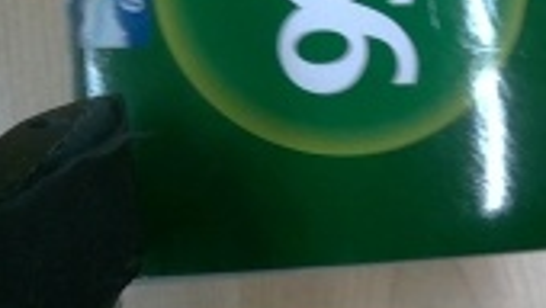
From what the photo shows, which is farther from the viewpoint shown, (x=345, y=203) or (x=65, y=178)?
(x=345, y=203)

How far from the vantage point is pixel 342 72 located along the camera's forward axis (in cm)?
10.0

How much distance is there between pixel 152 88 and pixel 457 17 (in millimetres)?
45

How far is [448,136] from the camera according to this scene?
0.10m

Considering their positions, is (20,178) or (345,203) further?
(345,203)

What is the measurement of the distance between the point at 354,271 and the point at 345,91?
0.09 meters

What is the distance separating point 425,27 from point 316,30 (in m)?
0.02

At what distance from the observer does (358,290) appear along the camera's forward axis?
17.7 centimetres

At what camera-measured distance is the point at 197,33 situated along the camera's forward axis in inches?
4.00

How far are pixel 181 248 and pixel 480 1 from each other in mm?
55

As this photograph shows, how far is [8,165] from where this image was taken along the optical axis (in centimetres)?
7.6

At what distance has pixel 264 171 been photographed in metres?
0.10

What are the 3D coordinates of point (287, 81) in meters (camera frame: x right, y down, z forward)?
(0.002, -0.010, 0.101)

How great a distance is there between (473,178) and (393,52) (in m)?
0.02

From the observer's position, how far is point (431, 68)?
0.324 ft

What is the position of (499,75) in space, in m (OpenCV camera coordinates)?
(0.033, -0.011, 0.098)

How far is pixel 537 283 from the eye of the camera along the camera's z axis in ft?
0.57

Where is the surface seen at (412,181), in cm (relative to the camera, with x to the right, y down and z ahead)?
(2.0, 0.4, 10.0)

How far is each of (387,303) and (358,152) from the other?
86 millimetres

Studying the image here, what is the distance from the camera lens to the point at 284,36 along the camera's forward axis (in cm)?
10.0

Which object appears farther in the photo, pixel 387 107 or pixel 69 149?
pixel 387 107
